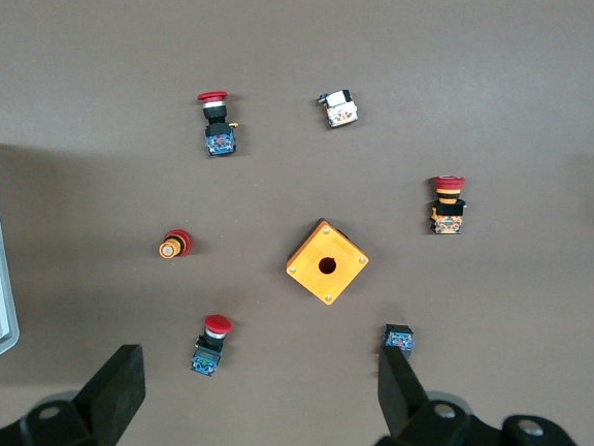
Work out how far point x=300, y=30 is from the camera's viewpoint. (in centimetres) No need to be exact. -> 51cm
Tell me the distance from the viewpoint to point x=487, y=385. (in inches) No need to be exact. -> 23in
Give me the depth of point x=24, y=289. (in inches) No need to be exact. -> 22in
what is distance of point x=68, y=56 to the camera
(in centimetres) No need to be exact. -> 51cm
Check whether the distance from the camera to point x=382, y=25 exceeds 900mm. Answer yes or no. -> no
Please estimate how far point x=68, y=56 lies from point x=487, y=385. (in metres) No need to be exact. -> 0.74m
